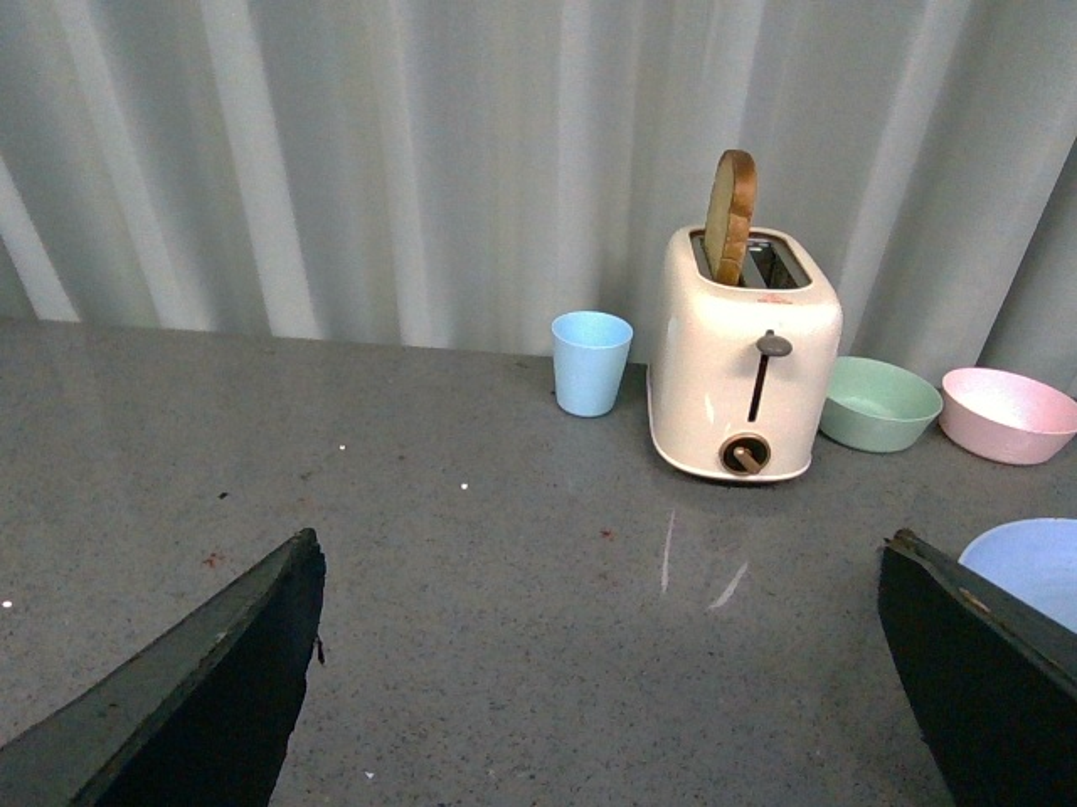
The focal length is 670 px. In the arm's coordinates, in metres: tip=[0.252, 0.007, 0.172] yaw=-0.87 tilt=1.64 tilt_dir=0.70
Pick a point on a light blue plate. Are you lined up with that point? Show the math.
Light blue plate: pixel (1027, 555)
Where the gripper would land if lowered straight down: below the image
Offset right in the image ≈ 0.299 m
Offset up in the image ≈ 0.244 m
Image right, in the arm's axes = (cos(yaw), sin(yaw)) = (cos(-0.87), sin(-0.87)) = (0.645, -0.764)
Image up, in the arm's axes = (-sin(yaw), cos(yaw)) = (0.764, 0.645)
Move = offset right × image right + offset up × image up = 0.299 × (0.645, -0.764) + 0.244 × (0.764, 0.645) = (0.379, -0.071) m
Target = tip + move = (0.252, 0.007) + (0.379, -0.071) = (0.631, -0.064) m
Distance to move = √(0.379² + (-0.071)²) = 0.386 m
Lined up (within 0.02 m)? 0.386 ≥ 0.02, so no
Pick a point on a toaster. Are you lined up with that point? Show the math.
Toaster: pixel (737, 374)
Where the gripper would land if lowered straight down: below the image
Offset right in the image ≈ 0.148 m
Offset up in the image ≈ 0.384 m
Image right, in the arm's axes = (cos(yaw), sin(yaw)) = (cos(-0.87), sin(-0.87)) = (0.645, -0.764)
Image up, in the arm's axes = (-sin(yaw), cos(yaw)) = (0.764, 0.645)
Move = offset right × image right + offset up × image up = 0.148 × (0.645, -0.764) + 0.384 × (0.764, 0.645) = (0.389, 0.135) m
Target = tip + move = (0.252, 0.007) + (0.389, 0.135) = (0.641, 0.142) m
Distance to move = √(0.389² + 0.135²) = 0.412 m
Lined up (within 0.02 m)? 0.412 ≥ 0.02, so no
